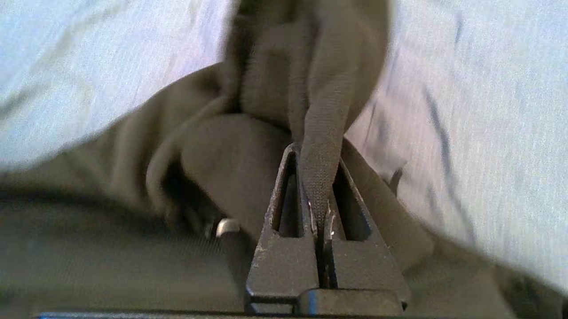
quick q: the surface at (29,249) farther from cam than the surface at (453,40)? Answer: Nope.
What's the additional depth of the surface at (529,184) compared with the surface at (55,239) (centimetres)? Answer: Approx. 5.0 cm.
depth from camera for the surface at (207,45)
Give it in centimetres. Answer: Approx. 26.5 cm.
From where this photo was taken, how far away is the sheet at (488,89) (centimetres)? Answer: Approx. 27.3 cm.
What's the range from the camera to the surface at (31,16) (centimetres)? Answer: Approx. 27.0 cm.
